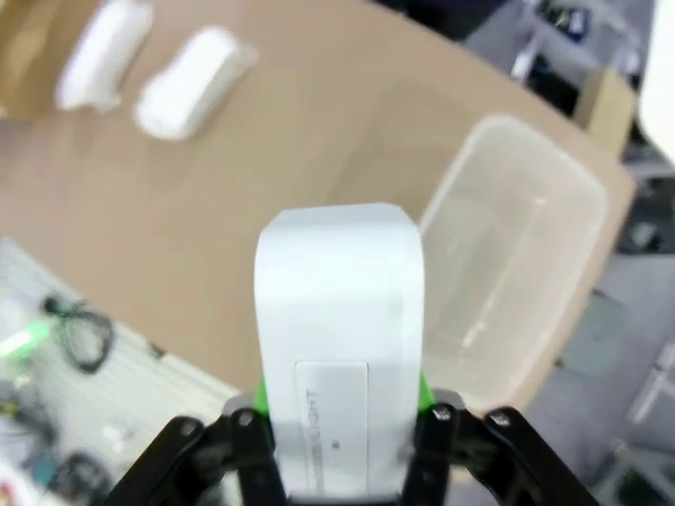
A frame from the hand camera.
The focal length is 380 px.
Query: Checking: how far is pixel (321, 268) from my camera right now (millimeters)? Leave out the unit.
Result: 95
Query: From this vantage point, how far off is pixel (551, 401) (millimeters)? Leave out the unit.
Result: 1535
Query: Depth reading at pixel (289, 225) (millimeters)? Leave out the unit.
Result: 103
